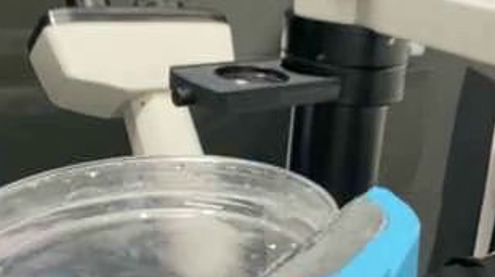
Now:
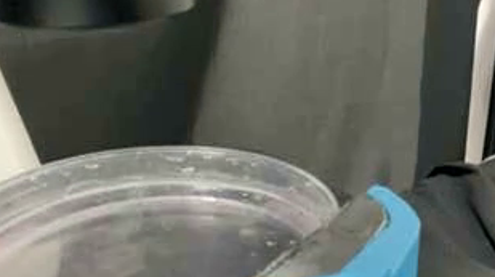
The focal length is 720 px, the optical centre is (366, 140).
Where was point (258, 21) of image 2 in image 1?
hidden
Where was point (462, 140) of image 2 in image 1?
[473, 230]
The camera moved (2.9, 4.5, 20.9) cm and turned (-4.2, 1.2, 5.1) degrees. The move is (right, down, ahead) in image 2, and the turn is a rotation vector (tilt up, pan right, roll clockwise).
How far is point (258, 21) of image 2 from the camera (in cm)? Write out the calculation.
Same point in image 1: hidden, so can't triangulate
Estimated depth ~ 72.1 cm
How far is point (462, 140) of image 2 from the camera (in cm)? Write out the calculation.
Same point in image 1: (473, 230)
Lens distortion: small
Corrected for the turn = (473, 230) rotated by (4.2, -1.2, -5.1) degrees = (462, 168)
Disparity in y = 168 - 140 = 28 px
Pixels from centre = 168 - 140 = 28 px
Depth = (focal length * move down - pixels from centre * move ahead) / disparity = (720 * 4.5 - 28 * 20.9) / 28 = (3240 - 585.2) / 28 = 2654.8 / 28 = 94.8 cm
